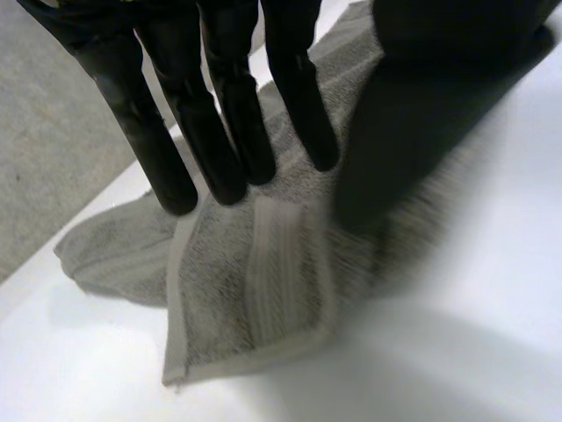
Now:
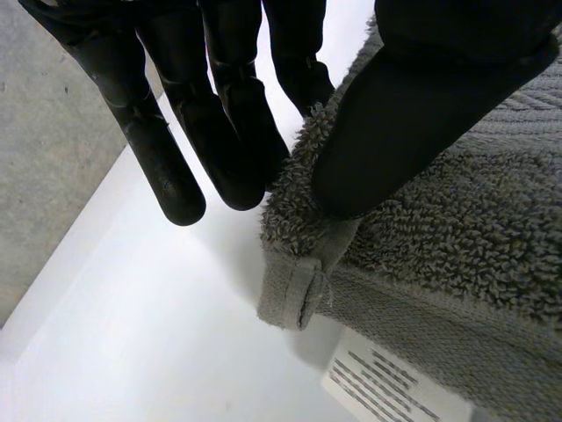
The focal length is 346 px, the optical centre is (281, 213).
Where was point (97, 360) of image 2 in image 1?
out of view
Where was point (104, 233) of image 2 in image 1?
[12, 312]
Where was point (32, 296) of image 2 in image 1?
out of view
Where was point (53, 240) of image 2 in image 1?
out of view
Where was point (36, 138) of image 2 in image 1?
out of view
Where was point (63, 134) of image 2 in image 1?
[5, 214]
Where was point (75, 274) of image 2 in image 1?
out of view
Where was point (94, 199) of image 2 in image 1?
[19, 272]
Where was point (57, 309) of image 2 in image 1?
out of view
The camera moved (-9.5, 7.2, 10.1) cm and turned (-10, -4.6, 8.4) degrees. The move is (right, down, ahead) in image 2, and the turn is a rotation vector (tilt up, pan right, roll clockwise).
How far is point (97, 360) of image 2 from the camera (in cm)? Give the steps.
In image 1: out of view, so can't triangulate
Estimated depth ~ 26.4 cm
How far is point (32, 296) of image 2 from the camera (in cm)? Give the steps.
In image 1: out of view, so can't triangulate
Estimated depth ~ 44.3 cm
